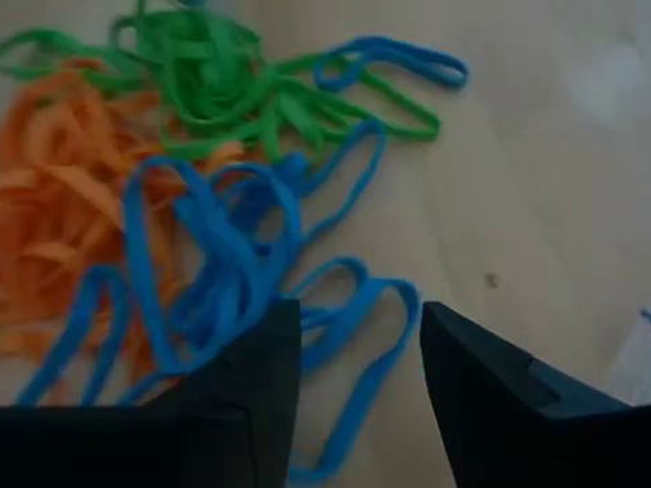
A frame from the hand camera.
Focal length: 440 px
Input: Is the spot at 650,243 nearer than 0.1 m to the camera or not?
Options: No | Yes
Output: No
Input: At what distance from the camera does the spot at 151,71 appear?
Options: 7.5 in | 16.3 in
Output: 7.5 in
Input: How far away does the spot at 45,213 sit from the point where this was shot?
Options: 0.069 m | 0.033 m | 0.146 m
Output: 0.146 m
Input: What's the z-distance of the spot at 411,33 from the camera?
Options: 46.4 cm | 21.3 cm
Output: 21.3 cm
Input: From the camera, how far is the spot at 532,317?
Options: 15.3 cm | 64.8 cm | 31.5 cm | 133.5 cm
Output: 15.3 cm
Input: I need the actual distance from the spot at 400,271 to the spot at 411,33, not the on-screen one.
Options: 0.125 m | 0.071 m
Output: 0.125 m
